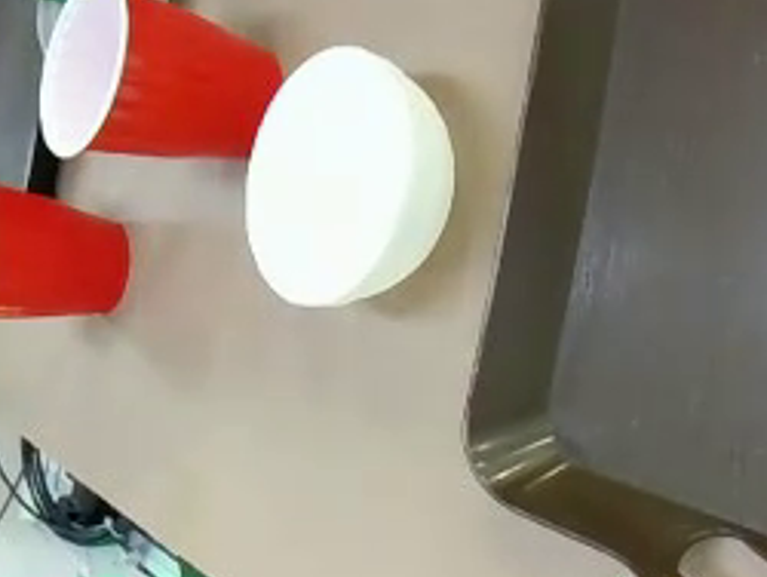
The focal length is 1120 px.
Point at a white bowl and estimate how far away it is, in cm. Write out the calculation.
Position in the image: (348, 194)
Edges: (349, 47), (349, 302)
Size in the image = 302 − 47 = 255 px
Actual size ≈ 10.9 cm
Depth = focal length × actual size ÷ size in the image = 1120 × 10.9 ÷ 255 = 47.9 cm
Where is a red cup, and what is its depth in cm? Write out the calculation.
Position in the image: (145, 75)
Edges: (123, 151), (188, 9)
Size in the image = √((188 − 123)² + (151 − 9)²) = 156 px
Actual size ≈ 8.0 cm
Depth = focal length × actual size ÷ size in the image = 1120 × 8.0 ÷ 156 = 57.4 cm
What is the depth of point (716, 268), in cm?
35.5
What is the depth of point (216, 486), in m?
0.60
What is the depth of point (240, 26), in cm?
63.3
